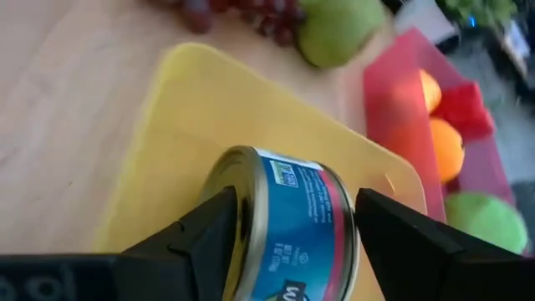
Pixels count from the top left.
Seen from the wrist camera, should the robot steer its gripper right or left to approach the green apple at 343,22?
right

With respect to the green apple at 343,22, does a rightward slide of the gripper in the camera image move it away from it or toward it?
toward it

